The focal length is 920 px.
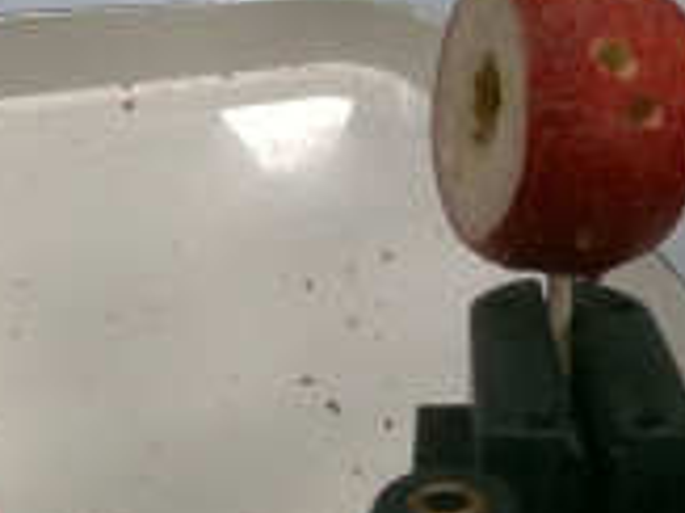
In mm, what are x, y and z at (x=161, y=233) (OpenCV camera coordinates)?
(-37, -5, 196)

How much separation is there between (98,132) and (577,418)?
0.511 ft

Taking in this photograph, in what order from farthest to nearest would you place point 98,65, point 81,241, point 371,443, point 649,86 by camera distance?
1. point 98,65
2. point 81,241
3. point 371,443
4. point 649,86

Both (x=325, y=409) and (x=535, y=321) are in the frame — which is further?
(x=325, y=409)

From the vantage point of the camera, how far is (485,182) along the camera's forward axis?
8.7 centimetres

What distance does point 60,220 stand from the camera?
19.4 centimetres

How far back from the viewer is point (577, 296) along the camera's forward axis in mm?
98

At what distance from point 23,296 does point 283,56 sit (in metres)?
0.100

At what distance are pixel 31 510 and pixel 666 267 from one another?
13.4 centimetres

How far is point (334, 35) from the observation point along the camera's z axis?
0.820 feet

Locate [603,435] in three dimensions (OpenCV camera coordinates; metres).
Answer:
(0.023, 0.016, 0.077)

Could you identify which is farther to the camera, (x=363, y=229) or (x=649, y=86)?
(x=363, y=229)

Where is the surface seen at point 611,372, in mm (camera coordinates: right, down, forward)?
(25, 11, 82)

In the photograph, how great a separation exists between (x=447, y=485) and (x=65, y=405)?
0.354 ft

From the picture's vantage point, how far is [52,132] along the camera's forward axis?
213 millimetres

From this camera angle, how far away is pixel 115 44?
224 mm

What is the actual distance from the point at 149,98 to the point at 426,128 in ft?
0.227

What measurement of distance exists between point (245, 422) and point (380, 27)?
128 millimetres

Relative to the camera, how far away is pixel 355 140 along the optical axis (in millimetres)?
231

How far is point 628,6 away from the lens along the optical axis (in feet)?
0.265

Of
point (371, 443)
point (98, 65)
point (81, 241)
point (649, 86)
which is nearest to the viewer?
point (649, 86)

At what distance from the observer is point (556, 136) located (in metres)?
0.079

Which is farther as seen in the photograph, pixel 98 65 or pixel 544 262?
pixel 98 65
